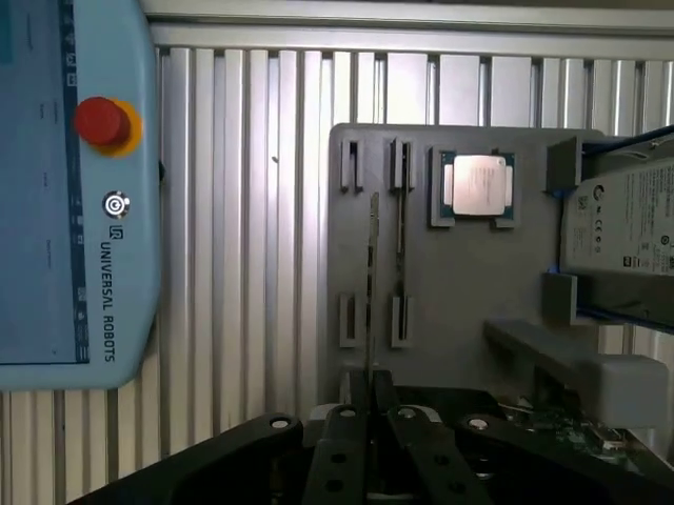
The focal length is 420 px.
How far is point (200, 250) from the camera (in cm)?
31.2
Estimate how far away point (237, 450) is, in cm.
8.8
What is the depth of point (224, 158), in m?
0.311
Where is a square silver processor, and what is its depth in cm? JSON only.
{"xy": [478, 181], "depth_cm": 29.3}
